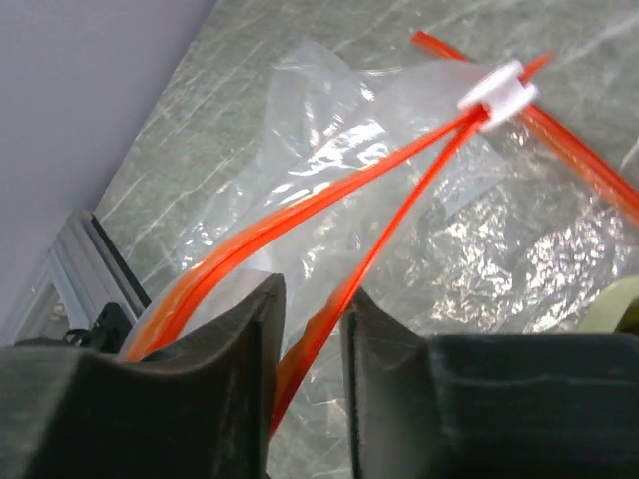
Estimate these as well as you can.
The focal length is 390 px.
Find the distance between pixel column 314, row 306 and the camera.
Its depth is about 0.325 m.
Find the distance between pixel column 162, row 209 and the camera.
Its depth is about 0.469 m.
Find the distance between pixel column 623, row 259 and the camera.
Its depth is about 0.227 m.
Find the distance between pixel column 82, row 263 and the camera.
Its depth is about 0.527 m.
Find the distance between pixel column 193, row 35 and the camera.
Its depth is about 0.555 m.
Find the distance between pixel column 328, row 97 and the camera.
Its depth is about 0.372 m.
